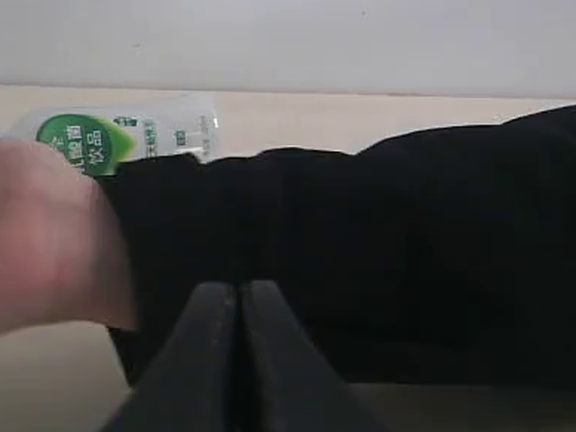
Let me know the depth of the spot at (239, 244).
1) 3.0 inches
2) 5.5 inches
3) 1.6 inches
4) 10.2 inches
4
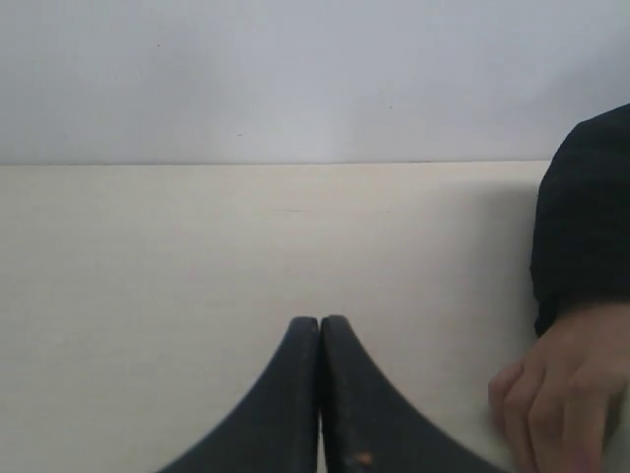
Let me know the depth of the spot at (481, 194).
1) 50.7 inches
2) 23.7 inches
2
